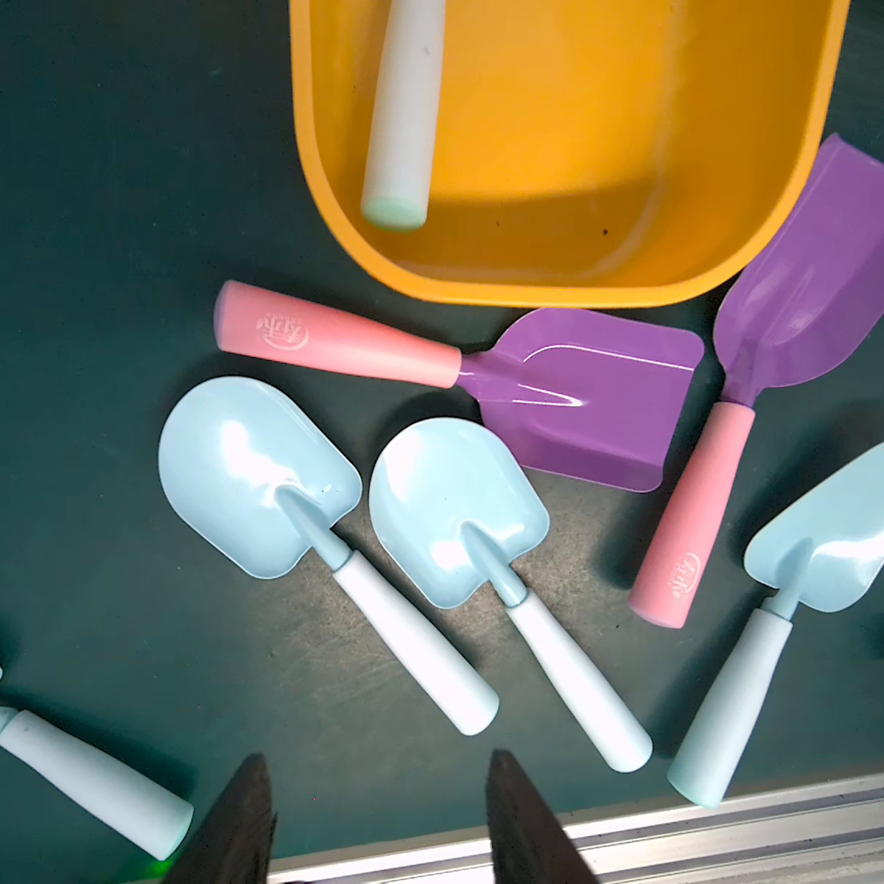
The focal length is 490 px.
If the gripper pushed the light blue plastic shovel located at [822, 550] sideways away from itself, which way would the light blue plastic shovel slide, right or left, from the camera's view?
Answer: right
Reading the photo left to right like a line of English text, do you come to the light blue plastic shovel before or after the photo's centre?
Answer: after
